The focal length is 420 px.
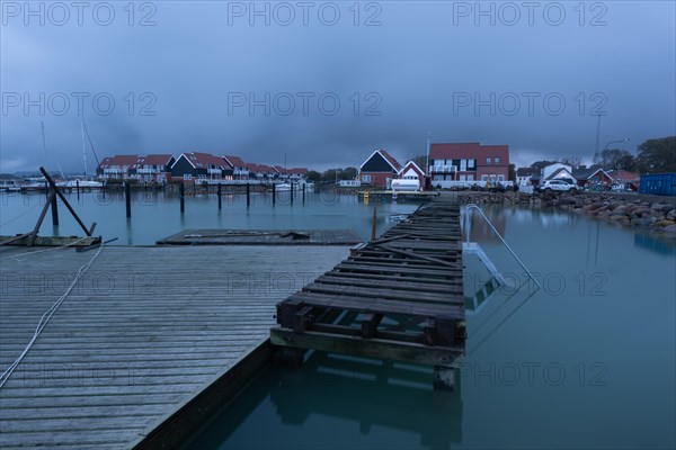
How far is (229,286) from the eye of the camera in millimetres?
6758

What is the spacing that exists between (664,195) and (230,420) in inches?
1564

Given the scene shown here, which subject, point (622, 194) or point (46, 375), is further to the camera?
point (622, 194)

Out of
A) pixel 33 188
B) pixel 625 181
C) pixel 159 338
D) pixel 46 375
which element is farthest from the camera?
pixel 33 188

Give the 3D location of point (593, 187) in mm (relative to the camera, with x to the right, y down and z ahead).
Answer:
(33612, -4971, 55125)

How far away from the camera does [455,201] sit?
24.6 m

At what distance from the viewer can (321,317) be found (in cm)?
509

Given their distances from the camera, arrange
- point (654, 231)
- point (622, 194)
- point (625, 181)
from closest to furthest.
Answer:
point (654, 231) → point (622, 194) → point (625, 181)

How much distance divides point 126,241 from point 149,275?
35.7 feet

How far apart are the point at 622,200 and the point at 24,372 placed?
39954 mm

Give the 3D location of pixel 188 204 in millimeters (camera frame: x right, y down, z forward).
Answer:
(-15471, -2160, 43375)

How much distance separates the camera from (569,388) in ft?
16.7

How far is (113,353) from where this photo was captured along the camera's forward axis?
4.09m

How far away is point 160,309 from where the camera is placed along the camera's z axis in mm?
5438

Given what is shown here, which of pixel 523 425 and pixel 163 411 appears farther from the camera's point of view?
pixel 523 425

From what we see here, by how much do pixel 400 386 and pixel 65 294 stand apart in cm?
488

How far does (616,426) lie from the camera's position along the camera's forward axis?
168 inches

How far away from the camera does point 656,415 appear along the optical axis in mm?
4461

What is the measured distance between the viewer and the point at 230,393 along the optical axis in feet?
12.9

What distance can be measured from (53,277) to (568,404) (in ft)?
26.2

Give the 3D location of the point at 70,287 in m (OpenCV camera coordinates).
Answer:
(-4.09, 0.96, 6.40)

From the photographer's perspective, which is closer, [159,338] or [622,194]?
[159,338]

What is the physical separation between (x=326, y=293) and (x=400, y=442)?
1.77 metres
